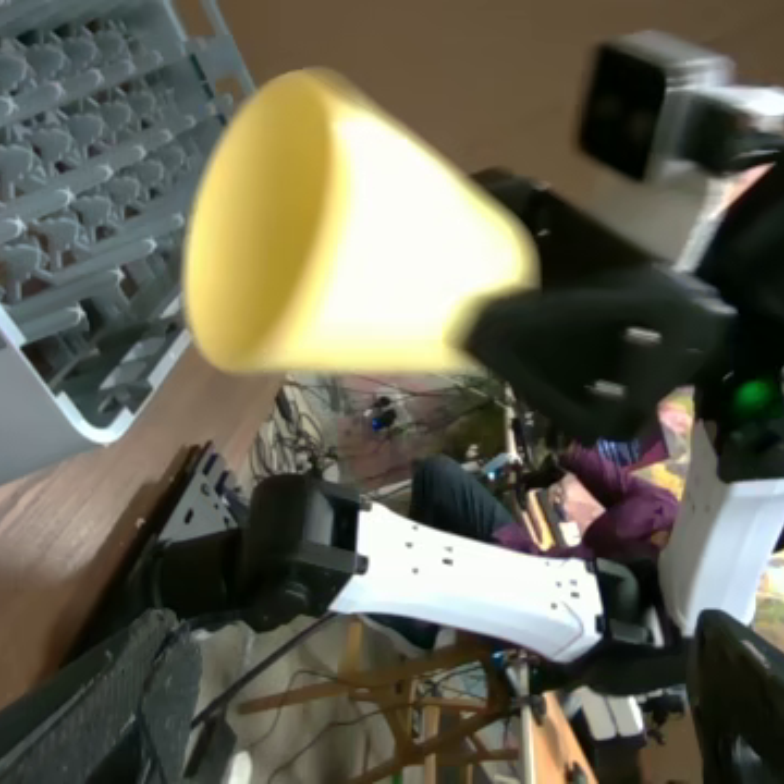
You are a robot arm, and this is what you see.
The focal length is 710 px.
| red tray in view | 0. |
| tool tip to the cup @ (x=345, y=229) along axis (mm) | 90 |
